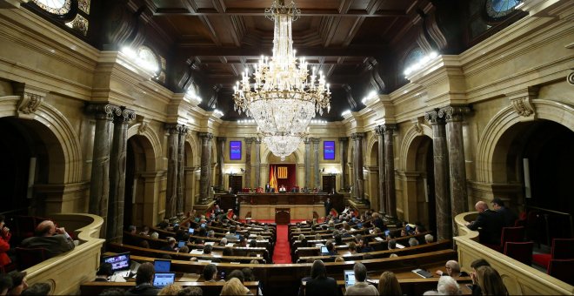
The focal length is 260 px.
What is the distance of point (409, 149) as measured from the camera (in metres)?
9.69

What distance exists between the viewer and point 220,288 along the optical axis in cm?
365

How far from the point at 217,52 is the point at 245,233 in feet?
22.6

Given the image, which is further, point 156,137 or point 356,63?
point 356,63

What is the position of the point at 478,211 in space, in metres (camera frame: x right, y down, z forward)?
(4.04, 1.35, 5.48)

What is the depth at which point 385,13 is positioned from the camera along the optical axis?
789 cm

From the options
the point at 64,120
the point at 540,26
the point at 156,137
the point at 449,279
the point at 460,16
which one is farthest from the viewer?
the point at 156,137

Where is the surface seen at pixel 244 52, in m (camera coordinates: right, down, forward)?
(-1.66, -3.74, 10.20)

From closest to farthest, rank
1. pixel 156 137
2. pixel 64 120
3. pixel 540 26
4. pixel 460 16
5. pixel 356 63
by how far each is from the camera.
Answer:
pixel 540 26 < pixel 64 120 < pixel 460 16 < pixel 156 137 < pixel 356 63

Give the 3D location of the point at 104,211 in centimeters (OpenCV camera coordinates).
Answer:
(-446, 154, 636)

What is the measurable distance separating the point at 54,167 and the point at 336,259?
6556 mm

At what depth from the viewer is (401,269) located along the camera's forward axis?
5160 millimetres

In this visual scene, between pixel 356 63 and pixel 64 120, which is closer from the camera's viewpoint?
pixel 64 120

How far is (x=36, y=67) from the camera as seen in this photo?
5000mm

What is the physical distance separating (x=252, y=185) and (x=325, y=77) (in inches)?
351

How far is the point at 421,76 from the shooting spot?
7.22 meters

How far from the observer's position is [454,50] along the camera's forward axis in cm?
673

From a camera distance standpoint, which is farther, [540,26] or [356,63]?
[356,63]

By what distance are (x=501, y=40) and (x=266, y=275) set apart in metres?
6.56

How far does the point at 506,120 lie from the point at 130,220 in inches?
464

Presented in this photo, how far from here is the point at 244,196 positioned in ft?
49.6

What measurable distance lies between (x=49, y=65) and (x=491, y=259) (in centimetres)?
865

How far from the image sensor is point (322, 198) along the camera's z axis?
15.5 m
